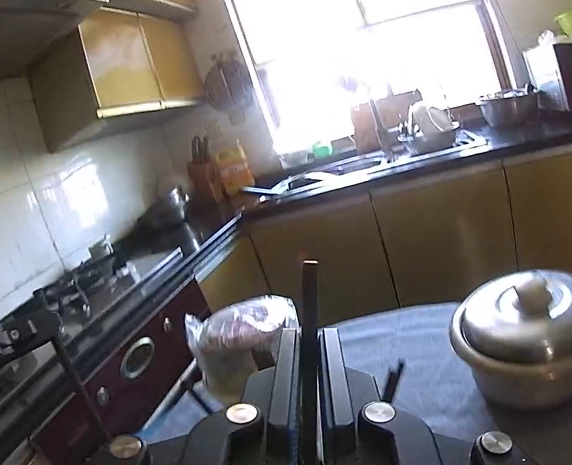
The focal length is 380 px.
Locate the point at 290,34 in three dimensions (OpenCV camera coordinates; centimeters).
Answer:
(1.2, -92.8, 160.7)

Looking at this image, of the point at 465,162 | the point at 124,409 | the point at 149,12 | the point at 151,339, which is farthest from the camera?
the point at 149,12

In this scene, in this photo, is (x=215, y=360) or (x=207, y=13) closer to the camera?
(x=215, y=360)

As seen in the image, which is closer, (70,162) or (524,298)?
(524,298)

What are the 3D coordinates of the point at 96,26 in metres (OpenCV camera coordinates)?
(-0.679, -0.729, 1.079)

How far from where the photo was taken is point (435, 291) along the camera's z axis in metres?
1.17

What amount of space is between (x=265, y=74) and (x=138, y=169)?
0.74 m

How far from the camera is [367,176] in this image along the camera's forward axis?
115.4 cm

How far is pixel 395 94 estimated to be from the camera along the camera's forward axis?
1.53m

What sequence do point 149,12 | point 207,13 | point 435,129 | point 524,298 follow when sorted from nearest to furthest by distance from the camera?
1. point 524,298
2. point 435,129
3. point 149,12
4. point 207,13

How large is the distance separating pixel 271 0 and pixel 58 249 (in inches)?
56.15

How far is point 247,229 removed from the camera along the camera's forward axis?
1280 mm

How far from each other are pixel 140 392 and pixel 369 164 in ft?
3.55

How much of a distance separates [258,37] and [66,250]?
127.7 centimetres

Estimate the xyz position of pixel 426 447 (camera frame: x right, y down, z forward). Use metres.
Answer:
(0.026, 0.040, 0.059)

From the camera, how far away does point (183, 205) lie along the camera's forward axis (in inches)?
61.96

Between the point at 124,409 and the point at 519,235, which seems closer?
the point at 124,409

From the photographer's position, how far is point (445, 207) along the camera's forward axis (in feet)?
3.52

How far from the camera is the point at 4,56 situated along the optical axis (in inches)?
34.07

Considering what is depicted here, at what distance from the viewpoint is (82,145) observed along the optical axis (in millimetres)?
1351

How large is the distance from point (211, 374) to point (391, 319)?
35.6 centimetres

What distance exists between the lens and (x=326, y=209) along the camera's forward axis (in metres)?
1.19

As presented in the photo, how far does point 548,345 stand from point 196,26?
1884 mm
